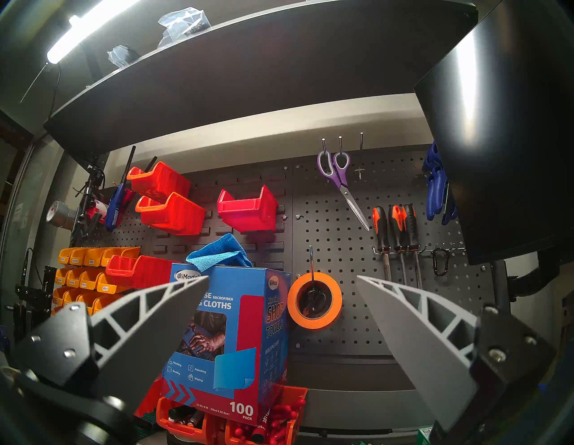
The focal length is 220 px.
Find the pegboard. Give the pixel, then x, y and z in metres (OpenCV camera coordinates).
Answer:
[335, 249], at (0.125, 0.067, 0.515)

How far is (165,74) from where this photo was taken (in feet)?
1.77

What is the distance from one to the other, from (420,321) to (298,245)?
1.562 feet

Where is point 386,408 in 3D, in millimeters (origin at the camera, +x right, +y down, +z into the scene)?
(200, 362, 353)

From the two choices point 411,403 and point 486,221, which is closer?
point 486,221

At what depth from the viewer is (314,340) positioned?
45.9 centimetres

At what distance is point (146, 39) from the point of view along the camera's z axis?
873mm

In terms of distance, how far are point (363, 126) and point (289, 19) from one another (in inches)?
17.29

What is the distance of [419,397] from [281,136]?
0.85m

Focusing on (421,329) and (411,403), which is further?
(411,403)

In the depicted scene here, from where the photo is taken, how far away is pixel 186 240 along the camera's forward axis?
62.7cm

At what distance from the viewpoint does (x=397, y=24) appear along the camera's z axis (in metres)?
0.40

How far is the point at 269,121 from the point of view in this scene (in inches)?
33.64

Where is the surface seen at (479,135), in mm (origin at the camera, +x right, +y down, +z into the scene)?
(289, -125, 269)

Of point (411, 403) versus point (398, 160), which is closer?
point (411, 403)

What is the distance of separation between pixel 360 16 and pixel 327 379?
78.8 cm

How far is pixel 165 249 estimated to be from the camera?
2.088ft

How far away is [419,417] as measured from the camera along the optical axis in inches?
12.96
